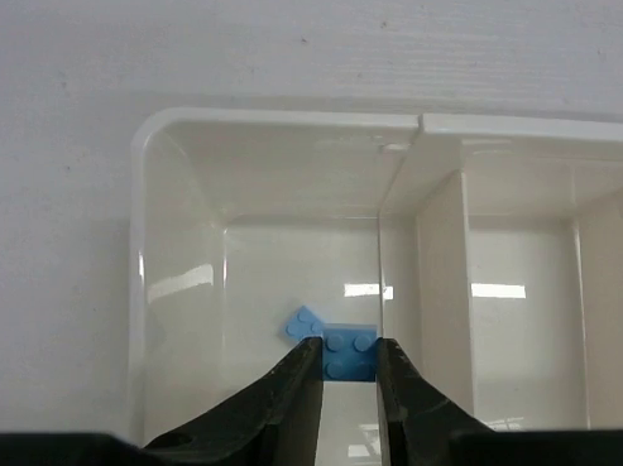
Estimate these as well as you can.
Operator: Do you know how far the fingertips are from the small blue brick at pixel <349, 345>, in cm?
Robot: Roughly 0.3 cm.
